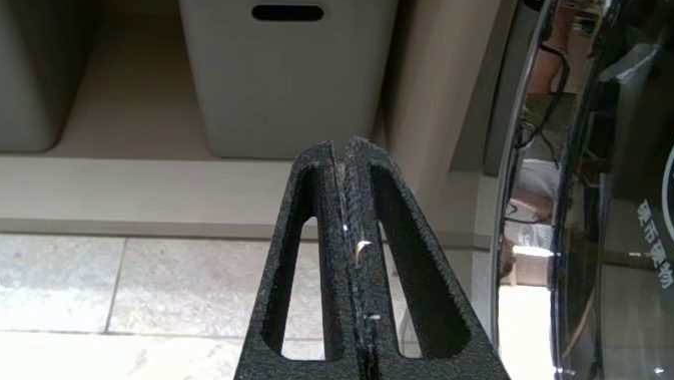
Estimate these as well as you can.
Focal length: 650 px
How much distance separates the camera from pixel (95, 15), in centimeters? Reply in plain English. In camera coordinates, pixel (95, 15) has a depth of 103.9 cm.
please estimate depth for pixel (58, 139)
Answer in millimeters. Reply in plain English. From where the picture was taken, pixel (58, 139) is about 915 mm away.
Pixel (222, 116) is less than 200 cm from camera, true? yes
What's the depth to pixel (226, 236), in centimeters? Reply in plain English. The distance from the camera to pixel (226, 236) is 88.2 cm.
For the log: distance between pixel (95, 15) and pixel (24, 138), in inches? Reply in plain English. The estimated distance from pixel (24, 138) to pixel (95, 15) is 10.9 in.
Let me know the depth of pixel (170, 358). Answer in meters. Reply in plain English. The distance from the camera to pixel (170, 358) is 0.778 m.
